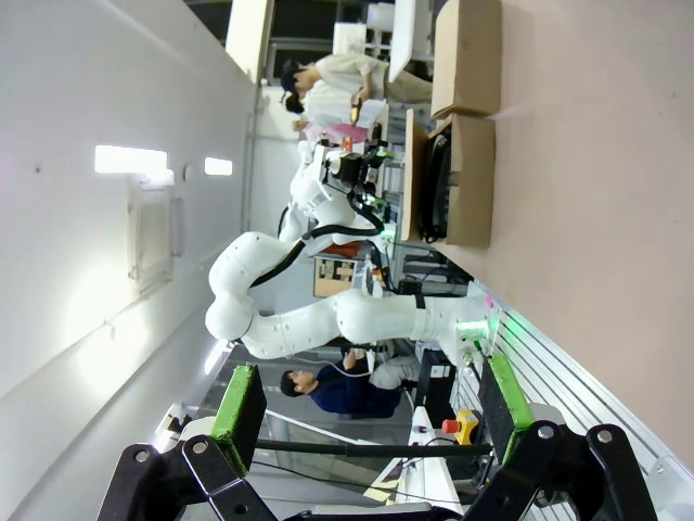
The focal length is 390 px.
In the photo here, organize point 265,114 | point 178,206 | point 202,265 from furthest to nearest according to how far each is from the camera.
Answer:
1. point 265,114
2. point 202,265
3. point 178,206

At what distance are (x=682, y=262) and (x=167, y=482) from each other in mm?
374

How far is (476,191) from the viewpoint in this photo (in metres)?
0.697

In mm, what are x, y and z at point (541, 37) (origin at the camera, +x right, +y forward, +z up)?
(294, 476, 350)

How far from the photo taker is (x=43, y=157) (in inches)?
62.50

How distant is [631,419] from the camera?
0.423 m

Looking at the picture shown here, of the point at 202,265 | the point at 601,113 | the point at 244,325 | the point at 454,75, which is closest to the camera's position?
the point at 601,113

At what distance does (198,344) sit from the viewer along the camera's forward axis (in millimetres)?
4192

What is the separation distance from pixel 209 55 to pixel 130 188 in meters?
2.066

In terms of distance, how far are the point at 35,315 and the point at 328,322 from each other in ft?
5.648

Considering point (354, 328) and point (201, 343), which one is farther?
point (201, 343)

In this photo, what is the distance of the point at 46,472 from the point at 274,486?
2.035 m

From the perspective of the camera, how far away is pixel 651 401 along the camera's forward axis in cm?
26.8

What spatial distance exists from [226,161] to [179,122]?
150.9 centimetres

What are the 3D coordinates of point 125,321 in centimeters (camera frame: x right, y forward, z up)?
(-163.0, 258.5, -38.6)

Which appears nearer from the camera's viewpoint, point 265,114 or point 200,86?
point 200,86

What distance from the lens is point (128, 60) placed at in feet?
7.312

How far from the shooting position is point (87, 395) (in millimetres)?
2053

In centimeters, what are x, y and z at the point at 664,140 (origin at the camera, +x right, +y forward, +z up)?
(29.0, 26.5, 11.8)

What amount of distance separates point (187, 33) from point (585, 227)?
385.1 cm

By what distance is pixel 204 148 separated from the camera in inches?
156.50

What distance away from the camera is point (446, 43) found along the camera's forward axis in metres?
0.685

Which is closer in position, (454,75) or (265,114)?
(454,75)
